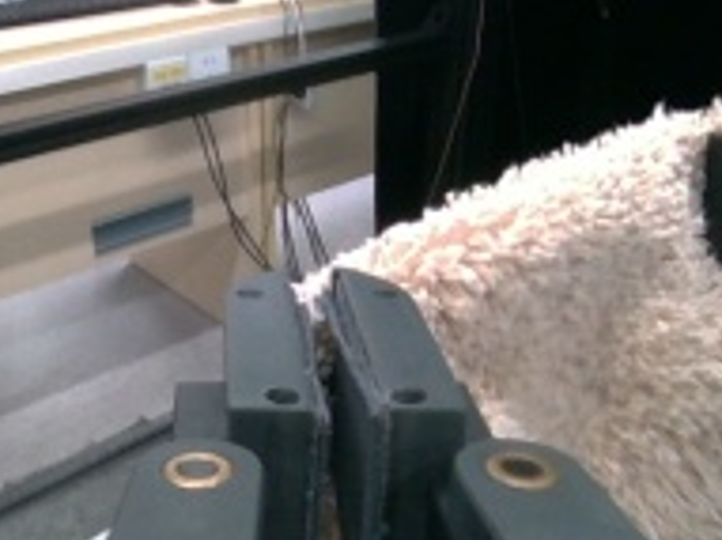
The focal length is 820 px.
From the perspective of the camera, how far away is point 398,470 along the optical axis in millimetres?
81

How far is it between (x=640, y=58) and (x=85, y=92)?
0.886 m

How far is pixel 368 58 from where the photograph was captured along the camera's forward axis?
125.5cm

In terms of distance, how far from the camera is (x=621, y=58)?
4.669 feet

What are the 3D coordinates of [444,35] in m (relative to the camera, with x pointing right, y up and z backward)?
(0.125, 0.371, -1.350)

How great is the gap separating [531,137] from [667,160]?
139.8 cm

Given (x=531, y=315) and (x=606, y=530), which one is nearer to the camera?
(x=606, y=530)

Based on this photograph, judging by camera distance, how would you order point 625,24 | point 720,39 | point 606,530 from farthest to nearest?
point 625,24
point 720,39
point 606,530

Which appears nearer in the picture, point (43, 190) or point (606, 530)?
point (606, 530)

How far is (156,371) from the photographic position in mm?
1695

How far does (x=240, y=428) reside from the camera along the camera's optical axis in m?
0.082

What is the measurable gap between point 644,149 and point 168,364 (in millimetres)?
1644

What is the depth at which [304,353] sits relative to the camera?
92 mm

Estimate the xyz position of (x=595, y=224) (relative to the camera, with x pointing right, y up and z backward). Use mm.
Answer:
(40, 8, -151)

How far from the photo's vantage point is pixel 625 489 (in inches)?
6.87

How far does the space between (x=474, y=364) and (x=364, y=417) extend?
0.059 meters

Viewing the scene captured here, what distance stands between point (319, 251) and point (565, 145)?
0.590 meters

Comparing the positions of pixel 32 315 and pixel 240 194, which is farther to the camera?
pixel 32 315

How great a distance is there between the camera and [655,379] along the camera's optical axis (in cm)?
17.2

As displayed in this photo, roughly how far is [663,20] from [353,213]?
0.770m

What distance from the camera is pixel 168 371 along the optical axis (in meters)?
1.694

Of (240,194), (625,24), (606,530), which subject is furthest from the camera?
(240,194)

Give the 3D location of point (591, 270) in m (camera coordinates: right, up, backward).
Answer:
(0.040, 0.000, -0.154)
